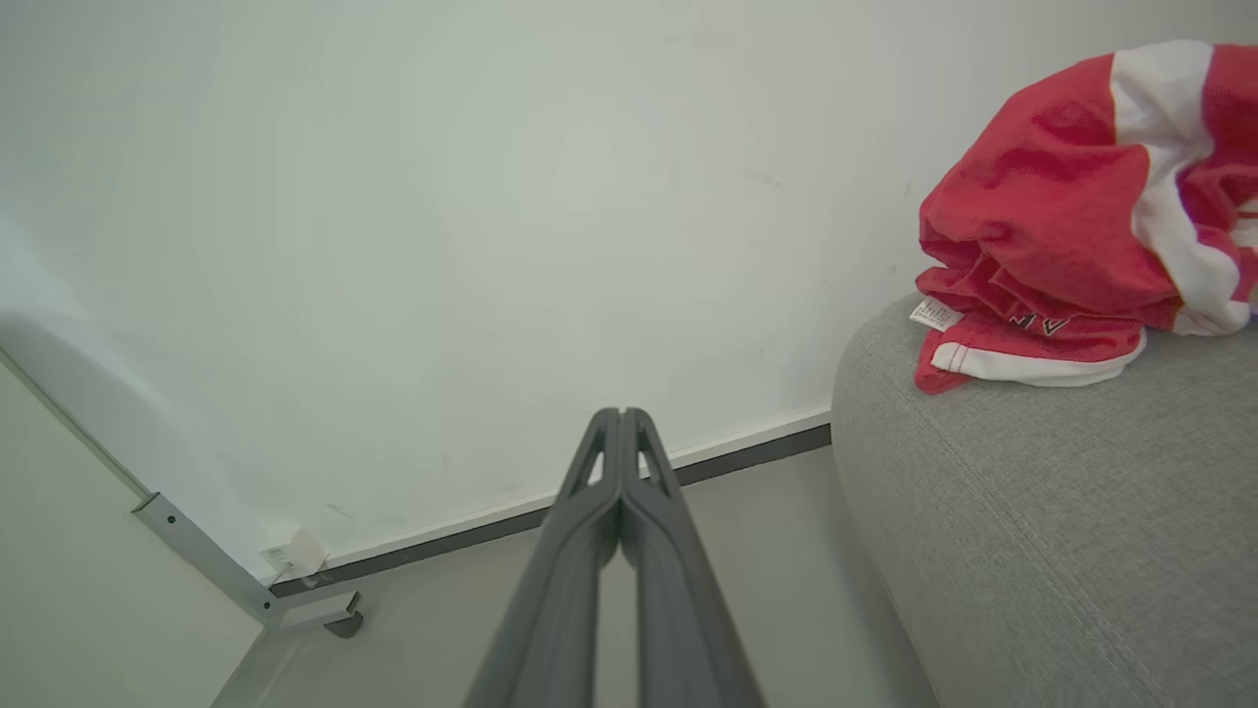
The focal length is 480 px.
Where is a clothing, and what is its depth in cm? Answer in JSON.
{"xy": [1089, 214], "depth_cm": 21.8}
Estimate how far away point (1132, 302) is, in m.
0.219
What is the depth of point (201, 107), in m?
0.561
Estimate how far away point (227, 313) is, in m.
0.704
